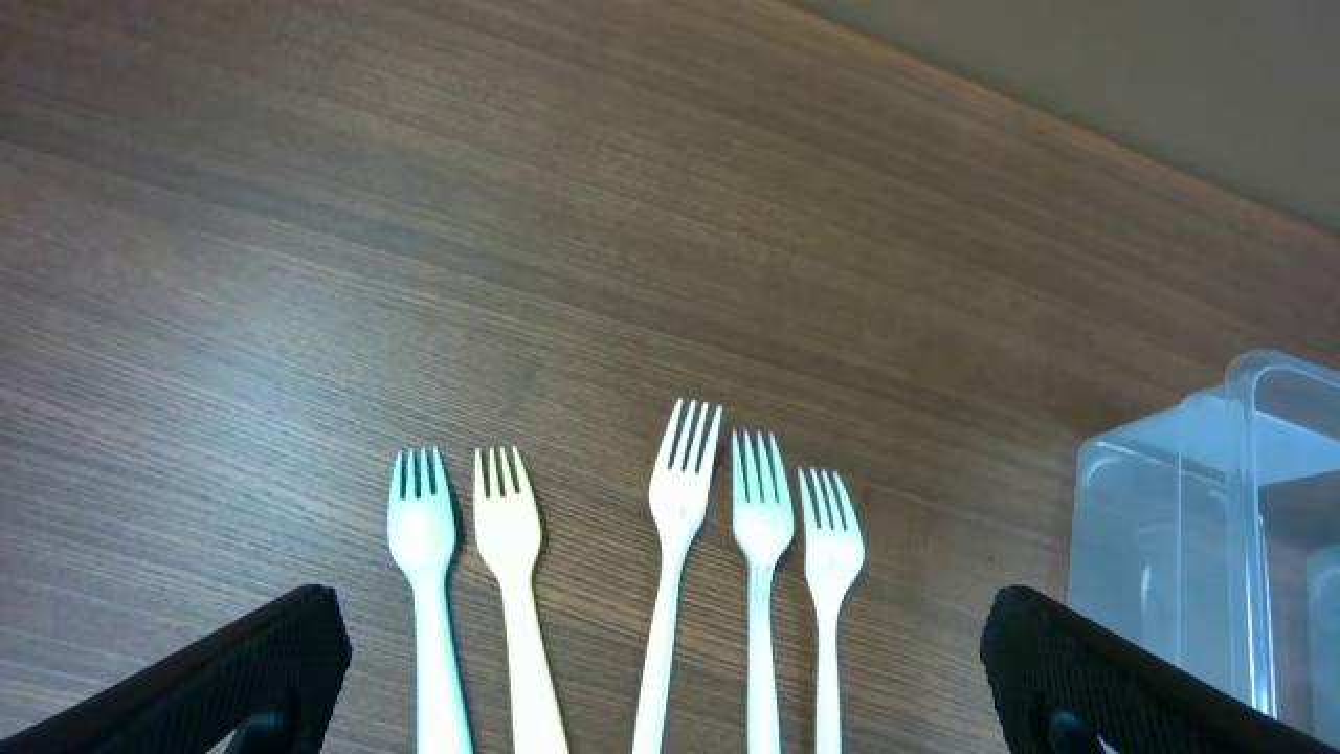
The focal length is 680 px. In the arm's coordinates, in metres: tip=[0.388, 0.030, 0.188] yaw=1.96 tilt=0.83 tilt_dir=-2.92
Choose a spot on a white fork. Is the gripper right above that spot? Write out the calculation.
White fork: pixel (681, 478)
Going straight down, the gripper lands at: (575, 625)
Error right in the image ≈ 0.043 m
Error up in the image ≈ 0.063 m
Image right, in the arm's axes = (cos(yaw), sin(yaw)) = (cos(1.96), sin(1.96)) = (-0.379, 0.925)
Image up, in the arm's axes = (-sin(yaw), cos(yaw)) = (-0.925, -0.379)
Move = error right * image right + error up * image up = 0.043 * (-0.379, 0.925) + 0.063 * (-0.925, -0.379) = (-0.075, 0.016) m
Goal = tip + move = (0.388, 0.030) + (-0.075, 0.016) = (0.313, 0.046) m
Distance to move = sqrt((-0.075)^2 + 0.016^2) = 0.077 m
Lined up (within 0.02 m)? 0.077 >= 0.02, so no
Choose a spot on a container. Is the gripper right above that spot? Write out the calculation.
Container: pixel (1207, 482)
Going straight down, the gripper lands at: (575, 625)
Error right in the image ≈ 0.245 m
Error up in the image ≈ 0.056 m
Image right, in the arm's axes = (cos(yaw), sin(yaw)) = (cos(1.96), sin(1.96)) = (-0.379, 0.925)
Image up, in the arm's axes = (-sin(yaw), cos(yaw)) = (-0.925, -0.379)
Move = error right * image right + error up * image up = 0.245 * (-0.379, 0.925) + 0.056 * (-0.925, -0.379) = (-0.145, 0.205) m
Goal = tip + move = (0.388, 0.030) + (-0.145, 0.205) = (0.243, 0.235) m
Distance to move = sqrt((-0.145)^2 + 0.205^2) = 0.251 m
Lined up (within 0.02 m)? 0.251 >= 0.02, so no
